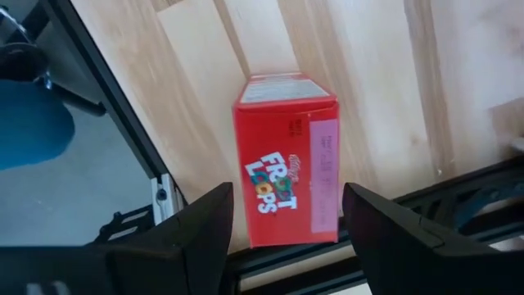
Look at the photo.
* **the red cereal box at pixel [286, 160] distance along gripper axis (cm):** 0.7
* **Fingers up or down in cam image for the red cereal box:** up
